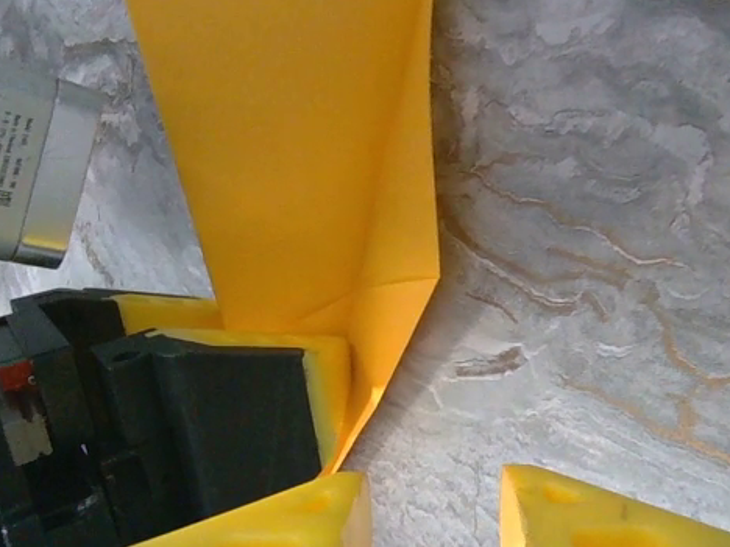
What's the left-right separation from the fingertips to the thin orange paper sheet at column 290, row 64? A rough figure will do. Tell me briefly.
Answer:
Roughly 39 millimetres left.
I need the approach-axis distance from the fingertips to the thin orange paper sheet at column 290, row 64. A rough figure will do. Answer in a sentence.
Answer:
It's 107 millimetres.
Should the gripper go up or down in the onboard camera view so it's aimed squarely at the thin orange paper sheet at column 290, row 64? Tell me briefly.
Answer:
Looks like up.
